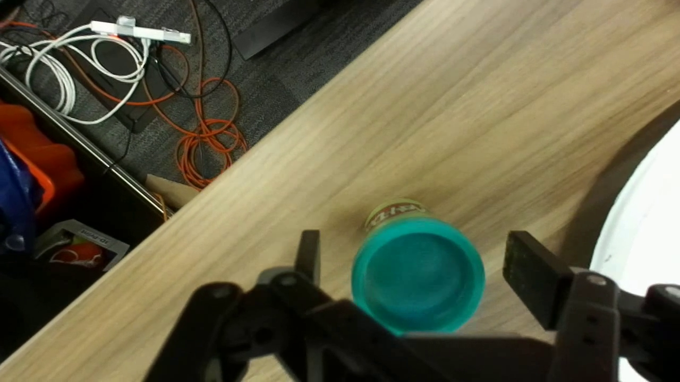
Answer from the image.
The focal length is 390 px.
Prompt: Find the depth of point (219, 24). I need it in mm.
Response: about 1204 mm

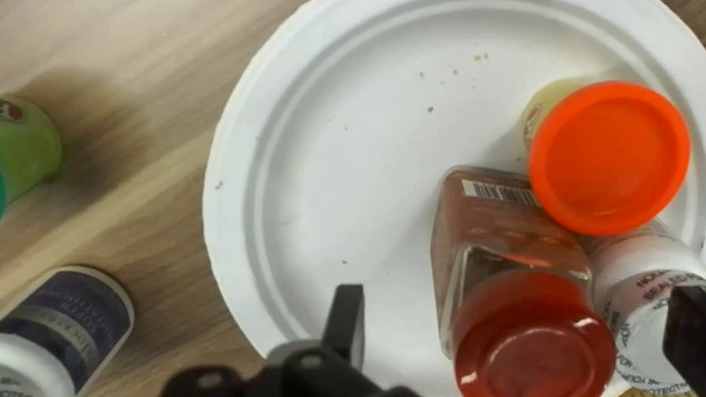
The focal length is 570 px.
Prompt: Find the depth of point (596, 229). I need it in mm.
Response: about 183 mm

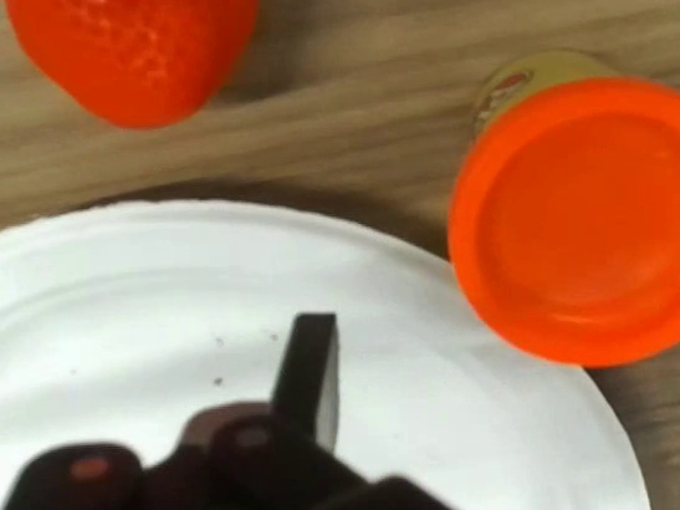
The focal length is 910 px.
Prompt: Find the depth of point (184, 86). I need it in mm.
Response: about 156 mm

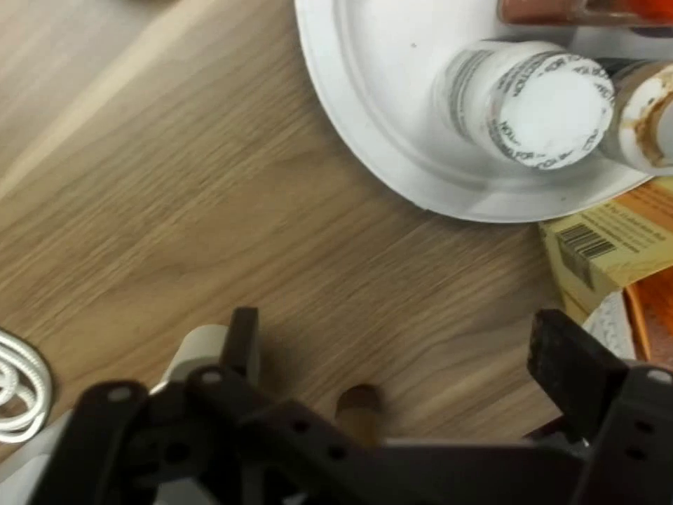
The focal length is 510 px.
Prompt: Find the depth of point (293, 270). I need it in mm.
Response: about 297 mm

